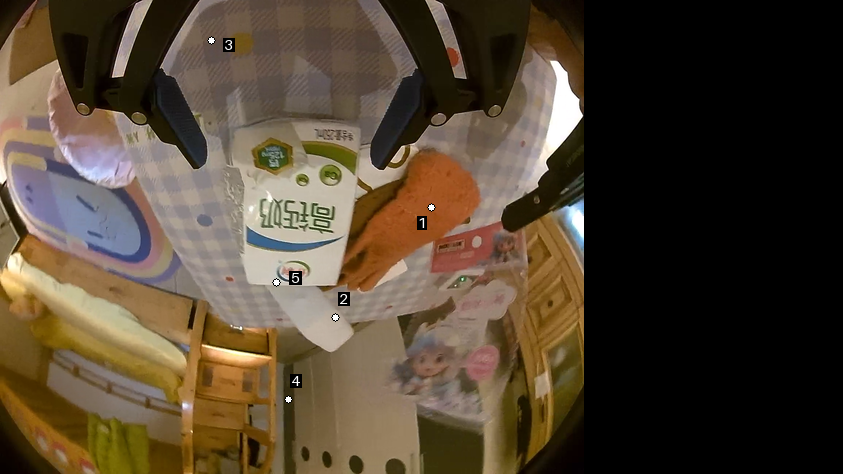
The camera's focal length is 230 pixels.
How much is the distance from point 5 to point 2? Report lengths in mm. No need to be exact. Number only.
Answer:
54
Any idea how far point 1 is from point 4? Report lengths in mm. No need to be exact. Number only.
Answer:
2649
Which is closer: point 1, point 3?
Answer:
point 3
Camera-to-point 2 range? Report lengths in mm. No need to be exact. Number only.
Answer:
155
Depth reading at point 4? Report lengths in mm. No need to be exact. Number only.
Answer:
1947
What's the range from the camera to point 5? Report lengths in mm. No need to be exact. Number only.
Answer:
144
